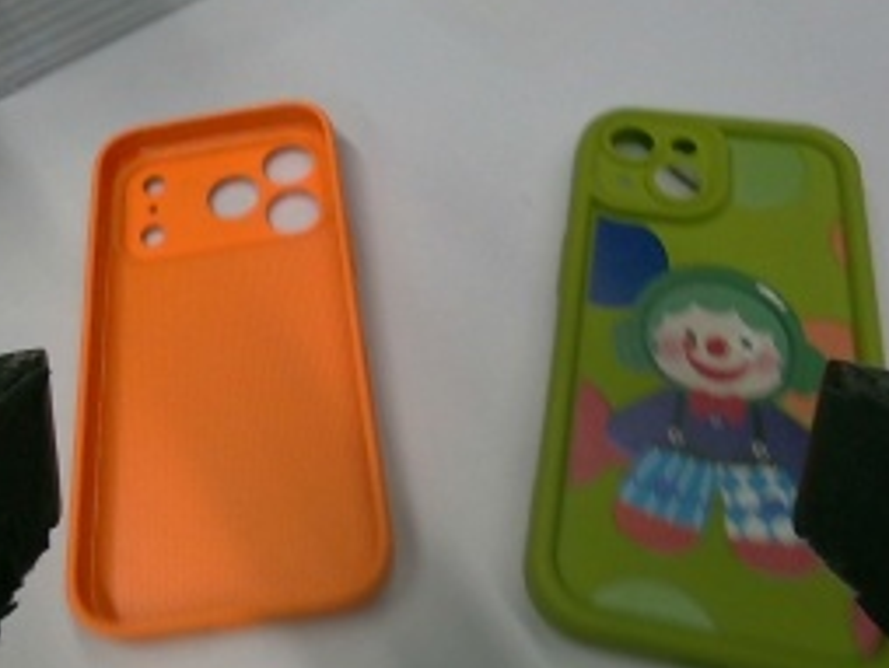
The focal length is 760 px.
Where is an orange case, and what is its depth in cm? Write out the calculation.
Position in the image: (229, 491)
Edges: (81, 389), (362, 350)
Size in pixels = √((362 − 81)² + (389 − 350)²) = 284 px
Real size ≈ 7.6 cm
Depth = focal length × real size / size in pixels = 760 × 7.6 / 284 = 20.3 cm
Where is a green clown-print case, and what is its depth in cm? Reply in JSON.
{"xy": [719, 288], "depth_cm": 19.3}
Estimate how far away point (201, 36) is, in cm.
28.7
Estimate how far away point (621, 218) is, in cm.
20.7
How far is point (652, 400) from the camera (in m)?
0.178
